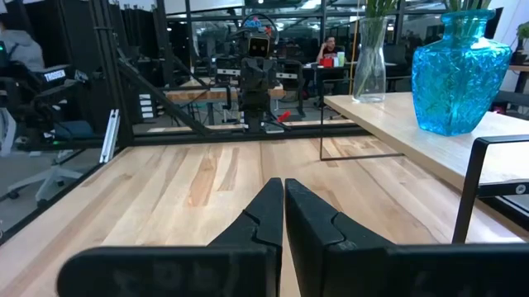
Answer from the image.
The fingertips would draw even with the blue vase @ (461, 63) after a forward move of 0.18 metres.
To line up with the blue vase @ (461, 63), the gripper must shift right.
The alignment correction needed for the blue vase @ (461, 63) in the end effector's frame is 0.19 metres right and 0.04 metres up.
